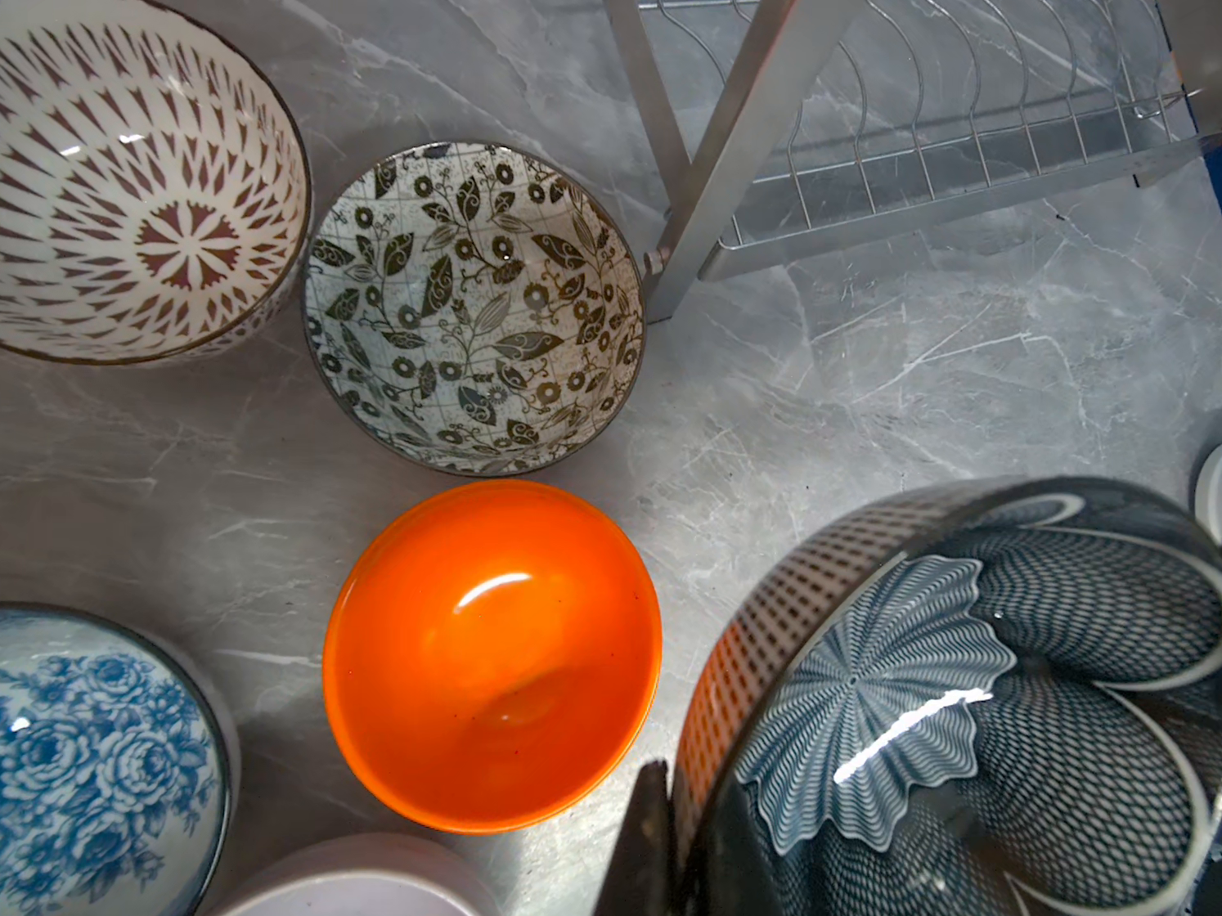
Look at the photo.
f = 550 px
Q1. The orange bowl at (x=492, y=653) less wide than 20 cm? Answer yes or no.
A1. Yes.

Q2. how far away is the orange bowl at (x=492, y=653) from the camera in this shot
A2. Maybe 22.7 cm.

